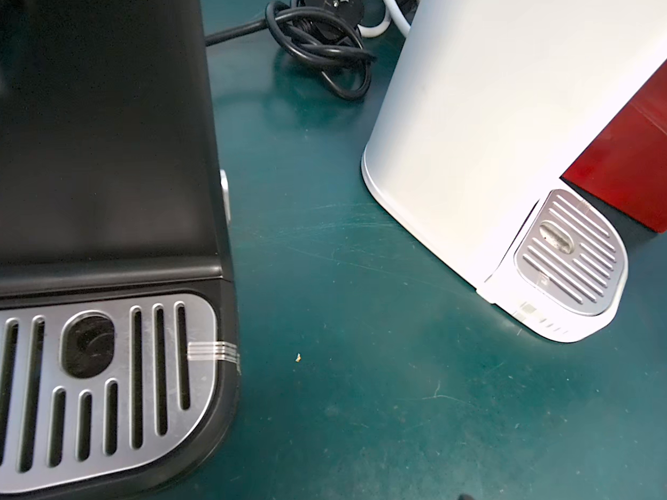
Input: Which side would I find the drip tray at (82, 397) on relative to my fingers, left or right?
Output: left
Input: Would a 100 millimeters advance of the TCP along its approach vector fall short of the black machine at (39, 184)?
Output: No.
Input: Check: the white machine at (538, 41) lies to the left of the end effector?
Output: No.
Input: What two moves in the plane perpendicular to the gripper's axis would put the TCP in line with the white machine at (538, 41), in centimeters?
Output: right by 6.9, up by 10.3
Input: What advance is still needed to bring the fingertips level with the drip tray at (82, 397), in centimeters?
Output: 4.7
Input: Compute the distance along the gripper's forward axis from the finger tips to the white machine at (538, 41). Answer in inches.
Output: 3.9
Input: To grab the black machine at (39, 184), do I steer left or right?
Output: left
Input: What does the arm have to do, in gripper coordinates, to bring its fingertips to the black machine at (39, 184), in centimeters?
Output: left by 10.9, up by 6.1, forward by 6.2
